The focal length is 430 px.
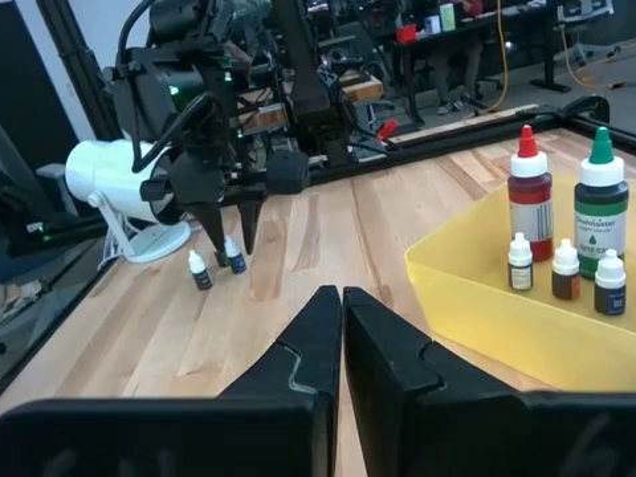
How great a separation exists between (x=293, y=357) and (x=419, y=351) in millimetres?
21

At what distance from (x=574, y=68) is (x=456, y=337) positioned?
17.079 feet

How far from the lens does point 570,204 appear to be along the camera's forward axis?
39.3cm

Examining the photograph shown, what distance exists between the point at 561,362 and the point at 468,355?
0.225 feet

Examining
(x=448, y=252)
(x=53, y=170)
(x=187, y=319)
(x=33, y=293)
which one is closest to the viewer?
(x=448, y=252)

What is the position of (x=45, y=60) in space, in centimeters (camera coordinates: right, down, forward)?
(-174.1, -114.0, 267.8)

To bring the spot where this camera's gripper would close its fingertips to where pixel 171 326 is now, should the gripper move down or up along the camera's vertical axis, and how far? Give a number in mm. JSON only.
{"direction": "down", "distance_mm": 74}

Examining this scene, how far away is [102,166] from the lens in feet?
1.834

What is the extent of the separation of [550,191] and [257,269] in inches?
12.41

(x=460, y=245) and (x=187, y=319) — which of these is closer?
(x=460, y=245)

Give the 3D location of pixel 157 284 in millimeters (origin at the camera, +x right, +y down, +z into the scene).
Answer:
(-206, 58, 545)

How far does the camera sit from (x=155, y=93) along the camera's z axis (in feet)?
1.170

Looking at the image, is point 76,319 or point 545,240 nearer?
point 545,240

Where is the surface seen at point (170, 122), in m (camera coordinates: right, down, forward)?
(-0.127, -0.099, 0.365)

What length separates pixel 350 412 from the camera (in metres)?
0.292

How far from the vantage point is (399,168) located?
2.353 feet

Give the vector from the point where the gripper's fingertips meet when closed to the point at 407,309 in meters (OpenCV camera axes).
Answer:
(0.070, 0.044, 0.269)

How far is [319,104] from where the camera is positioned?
66.3 cm

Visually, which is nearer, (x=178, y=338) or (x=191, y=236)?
(x=178, y=338)

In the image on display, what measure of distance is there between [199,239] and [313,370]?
609mm

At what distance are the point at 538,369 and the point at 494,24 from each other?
413.1 cm

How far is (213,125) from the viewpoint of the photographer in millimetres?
405

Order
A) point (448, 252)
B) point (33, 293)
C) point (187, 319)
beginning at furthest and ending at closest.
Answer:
1. point (33, 293)
2. point (187, 319)
3. point (448, 252)

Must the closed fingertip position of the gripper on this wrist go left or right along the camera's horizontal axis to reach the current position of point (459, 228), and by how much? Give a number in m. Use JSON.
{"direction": "right", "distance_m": 0.110}

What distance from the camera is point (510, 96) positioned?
4.164 metres

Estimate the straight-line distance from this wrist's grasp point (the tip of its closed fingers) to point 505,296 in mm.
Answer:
184

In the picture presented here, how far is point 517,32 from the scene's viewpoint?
433.3 centimetres
